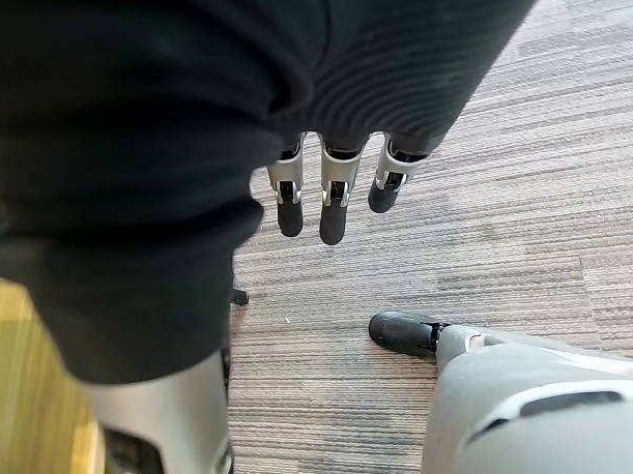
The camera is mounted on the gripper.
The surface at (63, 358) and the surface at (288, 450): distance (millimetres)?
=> roughly 588 mm
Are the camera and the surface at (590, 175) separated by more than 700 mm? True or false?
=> false
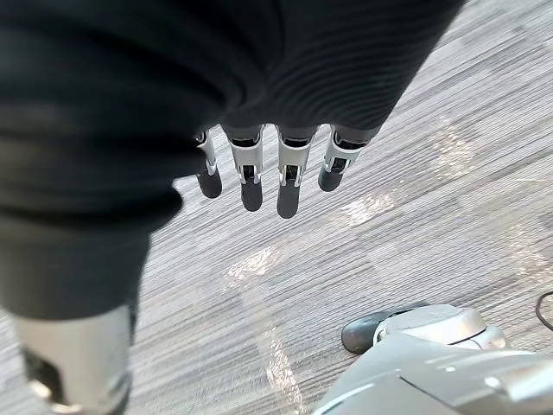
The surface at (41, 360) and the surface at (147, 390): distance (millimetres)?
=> roughly 756 mm
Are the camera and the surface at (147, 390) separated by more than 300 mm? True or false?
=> true
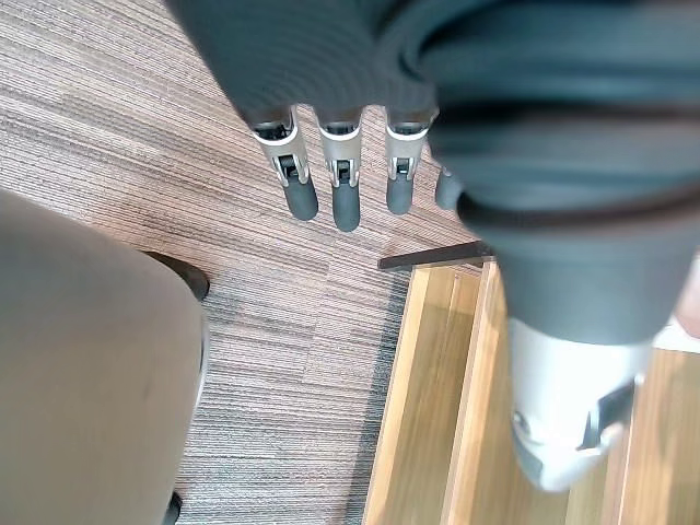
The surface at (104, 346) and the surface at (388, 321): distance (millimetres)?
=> roughly 546 mm
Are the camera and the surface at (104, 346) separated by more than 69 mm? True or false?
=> true
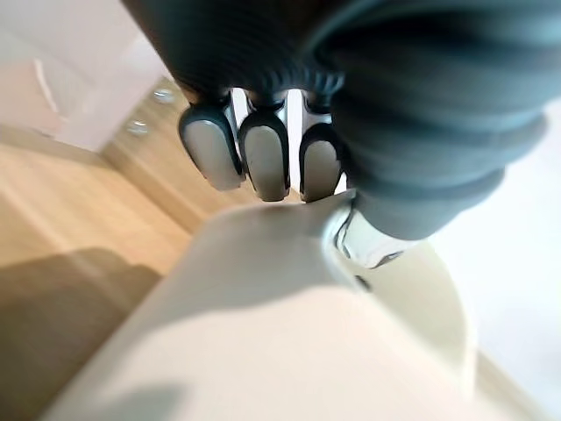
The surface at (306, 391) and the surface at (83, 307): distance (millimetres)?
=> roughly 62 mm
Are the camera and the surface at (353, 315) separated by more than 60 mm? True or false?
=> true
